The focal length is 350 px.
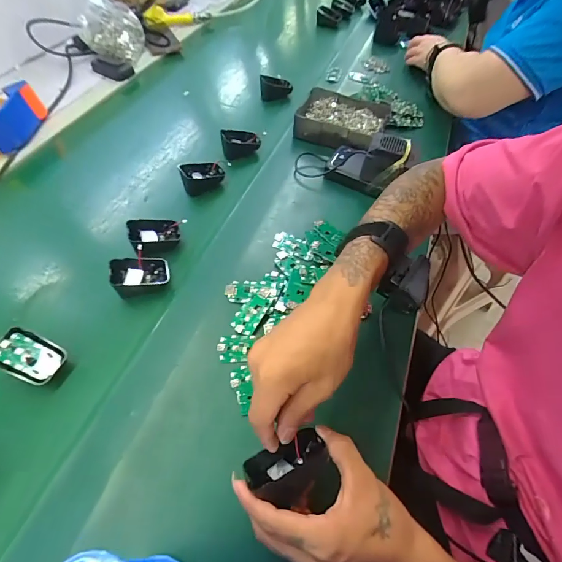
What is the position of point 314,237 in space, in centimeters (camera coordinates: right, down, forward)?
(4.8, -6.3, 49.9)

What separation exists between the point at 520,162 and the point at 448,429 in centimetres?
32.4

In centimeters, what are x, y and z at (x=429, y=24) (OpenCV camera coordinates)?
(41.1, -71.2, 96.1)

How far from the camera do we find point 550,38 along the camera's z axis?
1.817ft

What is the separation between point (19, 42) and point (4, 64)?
0.281ft

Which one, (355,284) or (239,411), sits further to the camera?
(239,411)

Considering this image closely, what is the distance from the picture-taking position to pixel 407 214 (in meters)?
0.346

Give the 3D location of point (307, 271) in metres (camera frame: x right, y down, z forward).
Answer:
(0.034, -0.013, 0.457)

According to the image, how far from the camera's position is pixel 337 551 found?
24.4 cm

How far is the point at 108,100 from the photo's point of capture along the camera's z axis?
2.535ft

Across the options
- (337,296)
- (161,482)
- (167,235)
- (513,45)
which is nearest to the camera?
(337,296)

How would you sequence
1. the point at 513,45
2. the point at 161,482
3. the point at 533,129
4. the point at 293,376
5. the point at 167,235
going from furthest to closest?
the point at 533,129, the point at 513,45, the point at 167,235, the point at 161,482, the point at 293,376

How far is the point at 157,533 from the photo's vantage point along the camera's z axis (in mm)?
310

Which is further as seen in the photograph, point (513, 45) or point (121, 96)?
point (121, 96)

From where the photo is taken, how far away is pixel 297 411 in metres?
0.279

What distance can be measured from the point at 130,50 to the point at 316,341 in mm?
901

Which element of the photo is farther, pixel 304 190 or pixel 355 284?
pixel 304 190

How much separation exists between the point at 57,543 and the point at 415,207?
46.3 centimetres

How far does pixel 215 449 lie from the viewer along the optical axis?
0.352 meters

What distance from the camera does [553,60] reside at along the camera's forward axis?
22.02 inches

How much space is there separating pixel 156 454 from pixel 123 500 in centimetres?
4.4

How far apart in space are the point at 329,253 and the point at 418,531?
319 millimetres

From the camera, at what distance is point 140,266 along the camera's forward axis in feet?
1.481
